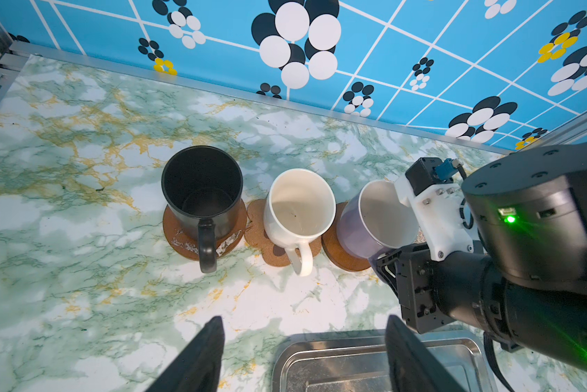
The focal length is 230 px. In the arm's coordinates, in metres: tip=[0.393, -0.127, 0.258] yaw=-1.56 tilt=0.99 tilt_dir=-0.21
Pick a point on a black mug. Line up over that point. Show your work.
Black mug: pixel (202, 177)
Spot straight below the gripper: (240, 328)
Offset right in the image: about -0.073 m
Offset up in the image: about 0.166 m
Image right, in the arm's axes = (cos(yaw), sin(yaw)) = (cos(-1.56), sin(-1.56)) = (0.011, -1.000)
Image up, in the arm's axes = (-sin(yaw), cos(yaw)) = (1.000, 0.011)
Move = offset right * image right + offset up * image up = -0.073 * (0.011, -1.000) + 0.166 * (1.000, 0.011) = (0.165, 0.075) m
Target = tip + move = (0.393, -0.127) + (0.165, 0.075) = (0.558, -0.052) m
Length of the move = sqrt(0.165^2 + 0.075^2) = 0.181 m
Lined up to begin with (within 0.02 m)? 0.181 >= 0.02, so no
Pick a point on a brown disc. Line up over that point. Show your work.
Brown disc: pixel (184, 244)
Spot straight below the gripper: (240, 328)
Offset right in the image: about -0.085 m
Offset up in the image: about 0.093 m
Image right, in the arm's axes = (cos(yaw), sin(yaw)) = (cos(-1.56), sin(-1.56)) = (0.011, -1.000)
Image up, in the arm's axes = (-sin(yaw), cos(yaw)) = (1.000, 0.011)
Move = offset right * image right + offset up * image up = -0.085 * (0.011, -1.000) + 0.093 * (1.000, 0.011) = (0.092, 0.086) m
Target = tip + move = (0.393, -0.127) + (0.092, 0.086) = (0.485, -0.041) m
Length of the move = sqrt(0.092^2 + 0.086^2) = 0.126 m
Lined up to begin with (within 0.02 m)? 0.126 >= 0.02, so no
